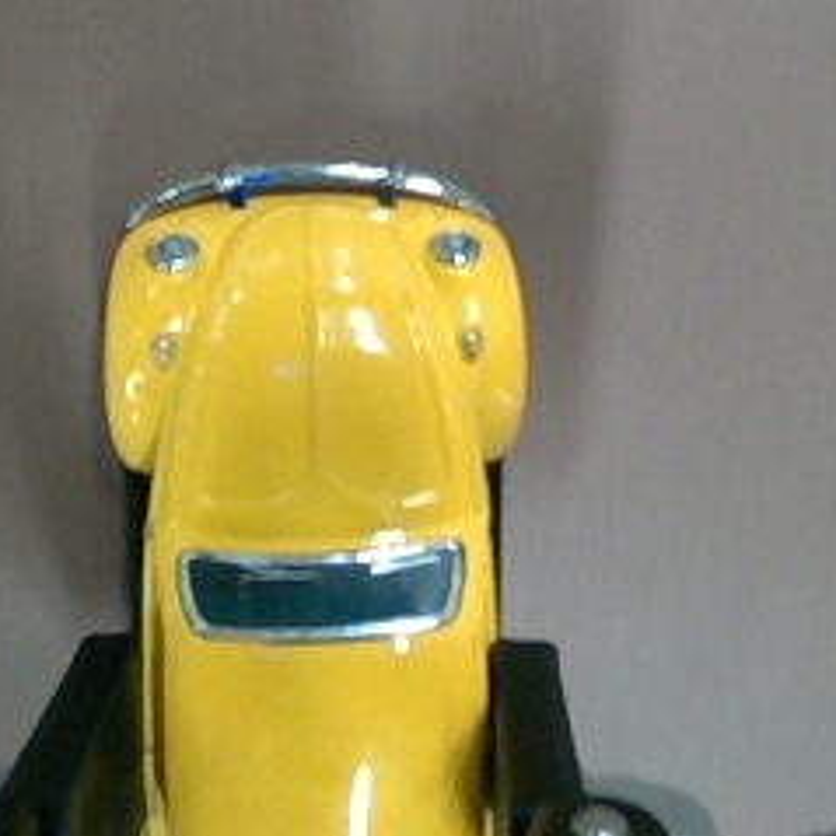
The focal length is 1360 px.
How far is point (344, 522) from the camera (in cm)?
14.3
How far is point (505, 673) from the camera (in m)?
0.15
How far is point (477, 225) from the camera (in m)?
0.15
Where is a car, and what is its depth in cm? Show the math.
Pixel: (309, 603)
Edge pixels: (141, 606), (498, 606)
Size in the image = 498 - 141 = 357 px
Real size ≈ 3.9 cm
Depth = focal length · real size / size in the image = 1360 · 3.9 / 357 = 14.9 cm
